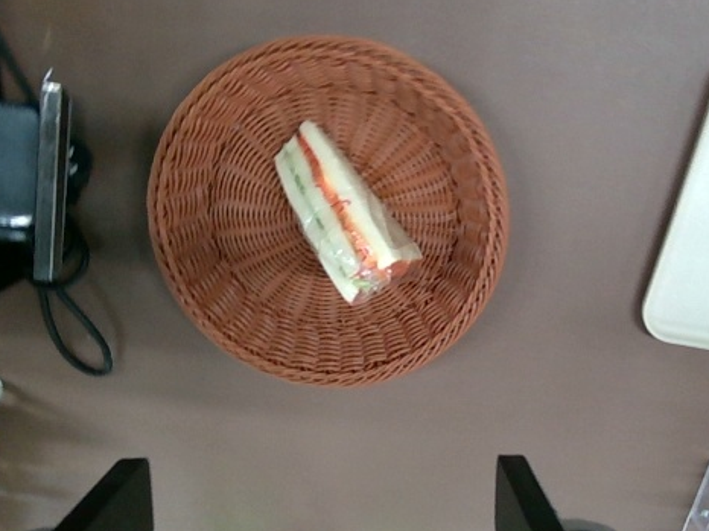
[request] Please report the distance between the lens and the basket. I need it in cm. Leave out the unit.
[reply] 52.8
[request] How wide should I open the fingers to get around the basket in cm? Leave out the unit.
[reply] 29.0
